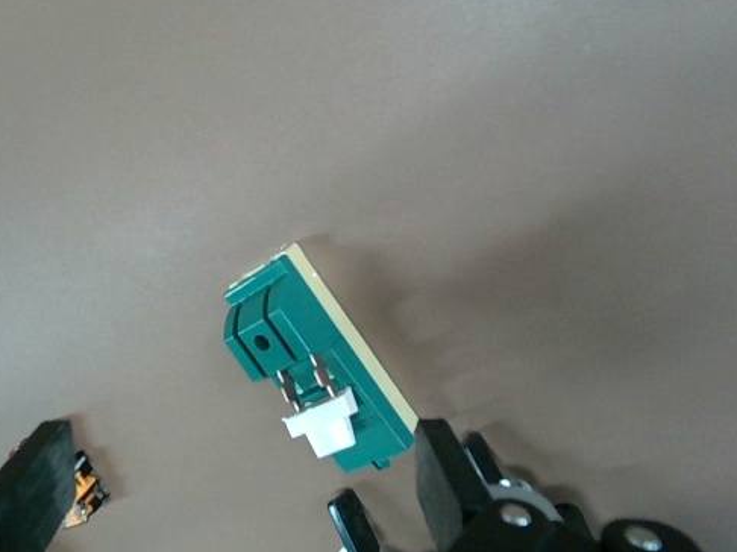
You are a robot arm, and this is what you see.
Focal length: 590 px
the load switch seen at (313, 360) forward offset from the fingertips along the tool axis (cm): 12.5
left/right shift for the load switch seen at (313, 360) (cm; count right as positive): 2.6
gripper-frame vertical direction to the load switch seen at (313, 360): down
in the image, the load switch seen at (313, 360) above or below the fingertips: above
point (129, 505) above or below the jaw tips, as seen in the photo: below
